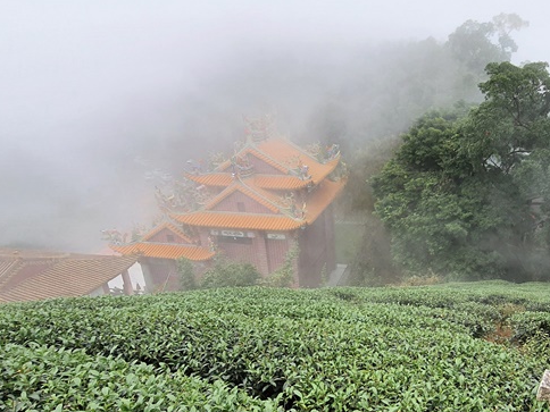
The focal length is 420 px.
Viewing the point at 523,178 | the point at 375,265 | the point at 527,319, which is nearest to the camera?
the point at 527,319

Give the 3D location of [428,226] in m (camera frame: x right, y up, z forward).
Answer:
(6.16, -0.79, 15.83)

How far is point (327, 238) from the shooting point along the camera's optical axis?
2479 centimetres

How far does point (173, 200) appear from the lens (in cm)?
2338

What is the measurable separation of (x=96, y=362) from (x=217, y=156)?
78.2ft

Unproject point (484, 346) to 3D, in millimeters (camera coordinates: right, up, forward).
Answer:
(2065, -1379, 3671)

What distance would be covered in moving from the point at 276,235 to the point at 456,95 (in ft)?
66.8

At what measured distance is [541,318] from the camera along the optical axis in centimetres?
499

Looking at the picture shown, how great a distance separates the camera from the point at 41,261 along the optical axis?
2251 centimetres

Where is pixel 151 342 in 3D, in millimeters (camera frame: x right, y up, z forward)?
(-1105, -1332, 4288)

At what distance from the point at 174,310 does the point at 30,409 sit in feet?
9.28

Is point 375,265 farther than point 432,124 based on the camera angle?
Yes

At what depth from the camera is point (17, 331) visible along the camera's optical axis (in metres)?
4.75

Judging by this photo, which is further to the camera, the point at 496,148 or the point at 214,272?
the point at 214,272

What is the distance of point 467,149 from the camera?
48.5 feet

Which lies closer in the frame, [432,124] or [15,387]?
[15,387]

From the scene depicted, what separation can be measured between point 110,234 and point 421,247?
51.1 ft

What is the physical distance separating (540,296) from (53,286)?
65.1ft

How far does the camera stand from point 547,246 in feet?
50.7

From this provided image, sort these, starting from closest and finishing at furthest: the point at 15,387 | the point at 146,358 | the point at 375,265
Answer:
the point at 15,387 → the point at 146,358 → the point at 375,265

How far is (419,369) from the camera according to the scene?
10.3 feet

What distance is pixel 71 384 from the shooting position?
300cm

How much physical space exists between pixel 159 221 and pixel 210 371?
66.6 feet
